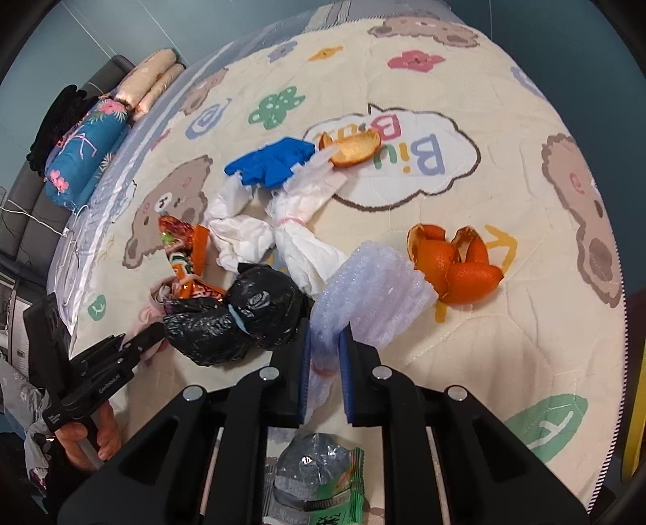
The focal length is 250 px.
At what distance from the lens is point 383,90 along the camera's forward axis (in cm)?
25.6

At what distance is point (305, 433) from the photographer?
15.0 cm

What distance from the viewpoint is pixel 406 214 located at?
0.193 meters

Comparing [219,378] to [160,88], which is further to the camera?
[160,88]

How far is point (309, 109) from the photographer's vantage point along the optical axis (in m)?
0.291

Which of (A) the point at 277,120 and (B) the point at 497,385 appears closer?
(B) the point at 497,385

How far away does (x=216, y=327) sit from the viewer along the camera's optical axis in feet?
0.554

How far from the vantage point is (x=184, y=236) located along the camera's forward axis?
213mm

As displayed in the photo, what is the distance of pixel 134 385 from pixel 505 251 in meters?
0.425

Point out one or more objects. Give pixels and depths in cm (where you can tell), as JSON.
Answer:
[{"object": "crumpled silver packet", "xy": [319, 477]}, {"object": "orange peel", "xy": [452, 263], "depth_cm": 13.8}, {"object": "quilt", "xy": [505, 364], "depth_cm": 11.9}, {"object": "blue glove", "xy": [275, 166], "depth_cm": 21.9}, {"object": "black bag", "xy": [242, 311], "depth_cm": 16.8}, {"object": "white foam net", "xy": [372, 291]}]

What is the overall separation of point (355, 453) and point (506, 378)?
0.107m

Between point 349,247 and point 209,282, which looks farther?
point 209,282

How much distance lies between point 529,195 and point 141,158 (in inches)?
38.56

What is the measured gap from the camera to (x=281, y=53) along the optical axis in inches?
16.06

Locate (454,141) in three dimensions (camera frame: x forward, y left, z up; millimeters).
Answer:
(193, -124, 115)

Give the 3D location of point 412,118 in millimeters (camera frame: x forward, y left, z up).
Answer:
(222, -94, 154)

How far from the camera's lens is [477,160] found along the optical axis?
0.178m

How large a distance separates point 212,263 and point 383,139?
21.9 centimetres
